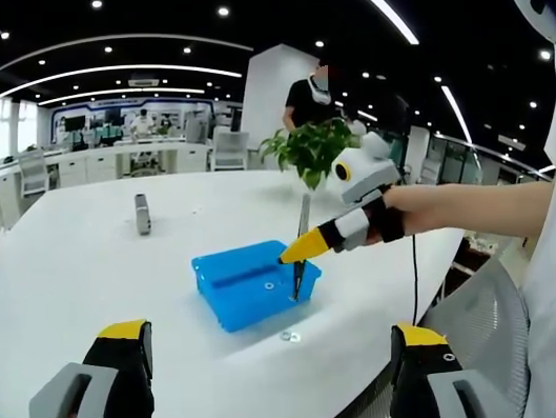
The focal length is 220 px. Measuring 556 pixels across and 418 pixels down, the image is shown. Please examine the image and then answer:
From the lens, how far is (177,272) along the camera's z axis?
35.3cm

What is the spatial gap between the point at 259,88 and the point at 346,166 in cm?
343.1

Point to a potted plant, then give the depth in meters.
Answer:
[309, 150], 0.739 meters

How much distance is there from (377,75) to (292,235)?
403.5 centimetres

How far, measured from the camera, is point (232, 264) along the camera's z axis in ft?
1.164

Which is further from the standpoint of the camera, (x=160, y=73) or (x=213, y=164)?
(x=160, y=73)

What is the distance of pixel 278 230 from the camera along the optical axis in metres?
0.577

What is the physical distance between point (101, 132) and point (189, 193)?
4909 mm

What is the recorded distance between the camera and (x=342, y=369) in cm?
21.1

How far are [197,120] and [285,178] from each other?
8.305 ft

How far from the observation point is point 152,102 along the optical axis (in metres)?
4.444

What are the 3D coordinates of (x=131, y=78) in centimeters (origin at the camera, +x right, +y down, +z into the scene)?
(-353.5, -325.1, 385.0)

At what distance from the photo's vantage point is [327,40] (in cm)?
252.7

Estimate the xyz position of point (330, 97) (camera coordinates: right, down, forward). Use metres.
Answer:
(0.351, -0.748, 1.322)

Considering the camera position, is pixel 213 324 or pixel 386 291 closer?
pixel 213 324

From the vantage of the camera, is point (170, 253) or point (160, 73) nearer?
point (170, 253)

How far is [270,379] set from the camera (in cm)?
19.4

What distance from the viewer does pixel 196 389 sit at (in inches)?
6.49
